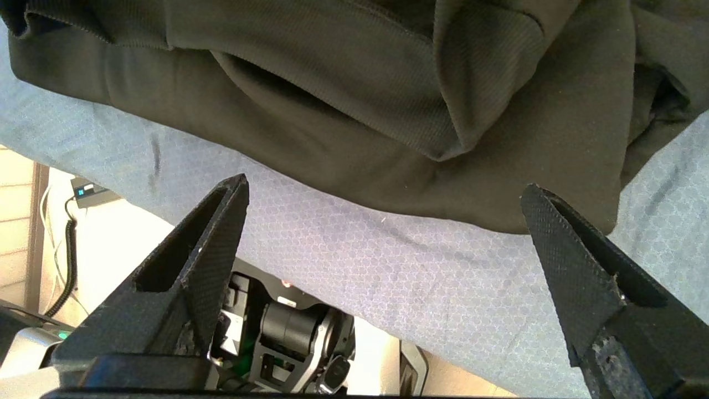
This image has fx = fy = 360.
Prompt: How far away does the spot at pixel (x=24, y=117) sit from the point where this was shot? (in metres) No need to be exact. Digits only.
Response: 0.39

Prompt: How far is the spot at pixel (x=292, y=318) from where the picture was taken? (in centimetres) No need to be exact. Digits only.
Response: 77

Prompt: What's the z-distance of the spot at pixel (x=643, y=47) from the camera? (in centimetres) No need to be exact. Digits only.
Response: 17

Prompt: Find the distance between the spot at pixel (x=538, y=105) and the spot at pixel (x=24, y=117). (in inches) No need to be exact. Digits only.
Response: 20

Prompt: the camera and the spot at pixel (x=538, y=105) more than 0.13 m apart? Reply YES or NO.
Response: YES

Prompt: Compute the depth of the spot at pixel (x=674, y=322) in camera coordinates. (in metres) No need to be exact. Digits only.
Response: 0.07

